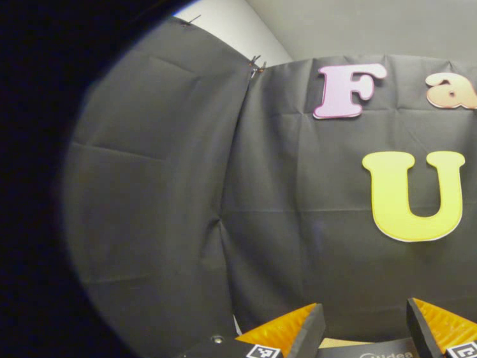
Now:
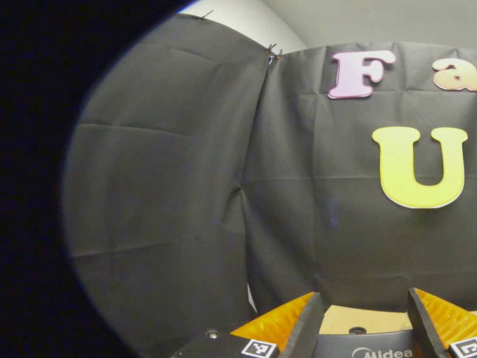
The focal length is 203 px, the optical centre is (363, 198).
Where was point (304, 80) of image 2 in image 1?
[288, 97]
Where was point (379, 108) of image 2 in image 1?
[370, 130]
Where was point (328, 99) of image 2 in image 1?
[313, 119]
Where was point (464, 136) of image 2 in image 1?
[461, 160]
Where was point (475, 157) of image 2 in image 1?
[472, 182]
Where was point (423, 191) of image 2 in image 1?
[419, 223]
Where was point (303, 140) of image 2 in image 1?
[286, 165]
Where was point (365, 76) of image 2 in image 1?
[353, 93]
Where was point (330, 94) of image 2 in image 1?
[316, 113]
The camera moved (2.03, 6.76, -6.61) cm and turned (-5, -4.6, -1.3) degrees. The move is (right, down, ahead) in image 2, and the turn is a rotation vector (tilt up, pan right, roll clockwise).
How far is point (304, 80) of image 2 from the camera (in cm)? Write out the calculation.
Match in image 1: (288, 97)
Lens distortion: too large to triangulate
Depth by eye ≈ 83.7 cm
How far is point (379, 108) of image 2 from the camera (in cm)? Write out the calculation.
Match in image 1: (370, 130)
Lens distortion: too large to triangulate
Depth by eye ≈ 77.9 cm
